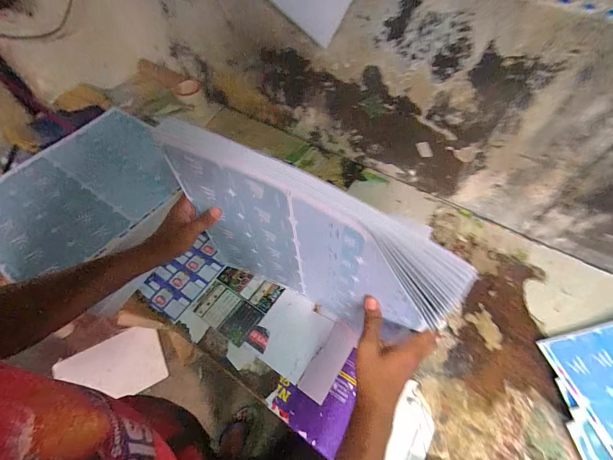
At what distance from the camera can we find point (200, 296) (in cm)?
63.3

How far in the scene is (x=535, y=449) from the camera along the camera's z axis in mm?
467

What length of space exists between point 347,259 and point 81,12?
1397mm

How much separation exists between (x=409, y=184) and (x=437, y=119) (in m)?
0.20

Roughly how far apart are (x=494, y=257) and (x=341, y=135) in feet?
1.59

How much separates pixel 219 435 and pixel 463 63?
1.46 metres

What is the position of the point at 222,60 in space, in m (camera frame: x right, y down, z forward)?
(-0.262, -0.527, 0.909)

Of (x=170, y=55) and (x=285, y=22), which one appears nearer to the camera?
(x=285, y=22)

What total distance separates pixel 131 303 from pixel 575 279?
140.2 cm

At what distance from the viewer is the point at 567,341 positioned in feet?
1.78

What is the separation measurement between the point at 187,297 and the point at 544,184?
0.78 meters

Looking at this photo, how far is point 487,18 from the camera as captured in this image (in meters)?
0.46

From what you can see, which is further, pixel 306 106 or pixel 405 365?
pixel 306 106

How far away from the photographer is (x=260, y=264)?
58.0cm

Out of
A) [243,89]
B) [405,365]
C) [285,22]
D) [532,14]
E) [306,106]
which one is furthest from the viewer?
[243,89]

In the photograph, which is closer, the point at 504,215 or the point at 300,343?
the point at 300,343

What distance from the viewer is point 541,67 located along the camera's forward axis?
1.514 feet

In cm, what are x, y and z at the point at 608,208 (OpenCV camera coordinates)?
(57.6, -4.0, 55.6)

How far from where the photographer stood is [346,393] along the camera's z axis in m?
0.51

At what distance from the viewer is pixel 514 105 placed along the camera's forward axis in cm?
52.0

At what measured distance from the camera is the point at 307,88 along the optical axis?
775 mm

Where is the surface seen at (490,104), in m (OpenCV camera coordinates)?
(0.340, -0.230, 0.538)

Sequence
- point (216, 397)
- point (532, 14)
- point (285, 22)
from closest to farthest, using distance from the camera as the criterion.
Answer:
1. point (532, 14)
2. point (285, 22)
3. point (216, 397)
